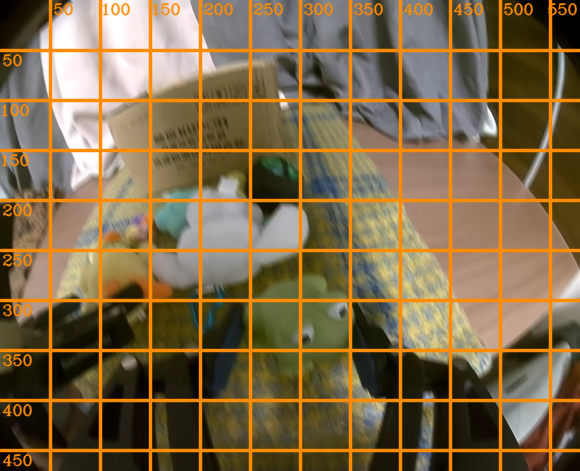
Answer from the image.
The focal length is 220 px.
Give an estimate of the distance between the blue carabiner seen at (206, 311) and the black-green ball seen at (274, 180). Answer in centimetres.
~13.8 cm

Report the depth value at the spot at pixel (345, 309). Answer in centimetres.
~9.1 cm

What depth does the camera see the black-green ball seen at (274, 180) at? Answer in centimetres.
~21.1 cm

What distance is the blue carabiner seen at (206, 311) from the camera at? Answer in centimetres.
~18.2 cm

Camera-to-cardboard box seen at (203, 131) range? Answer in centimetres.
~23.2 cm

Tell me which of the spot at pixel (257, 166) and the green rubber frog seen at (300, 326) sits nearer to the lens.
the green rubber frog seen at (300, 326)

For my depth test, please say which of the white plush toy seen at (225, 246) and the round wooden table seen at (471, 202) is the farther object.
the round wooden table

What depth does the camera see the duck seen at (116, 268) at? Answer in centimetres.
~15.1 cm

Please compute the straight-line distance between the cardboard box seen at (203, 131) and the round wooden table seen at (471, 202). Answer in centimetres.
~39.2 cm

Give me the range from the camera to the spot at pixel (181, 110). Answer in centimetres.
~20.2 cm

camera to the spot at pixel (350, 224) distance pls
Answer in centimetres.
~22.9 cm

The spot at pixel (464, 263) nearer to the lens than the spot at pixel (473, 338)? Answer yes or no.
no

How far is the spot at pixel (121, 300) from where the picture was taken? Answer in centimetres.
~11.7 cm

